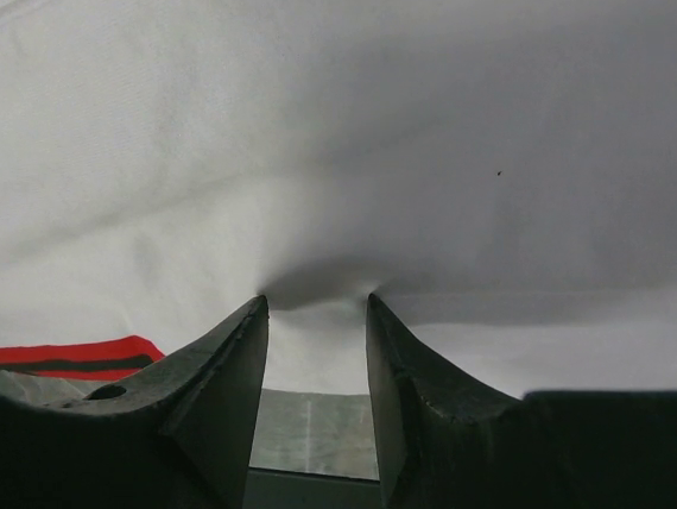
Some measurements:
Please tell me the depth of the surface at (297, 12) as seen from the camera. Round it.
9 cm.
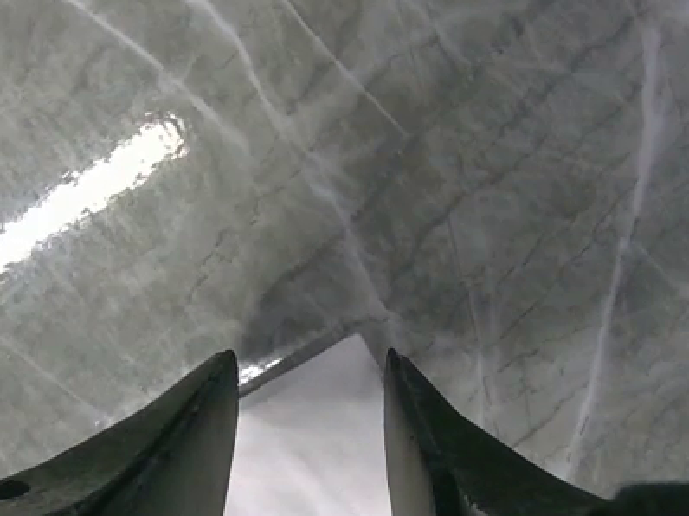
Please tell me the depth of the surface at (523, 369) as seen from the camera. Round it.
15 cm.
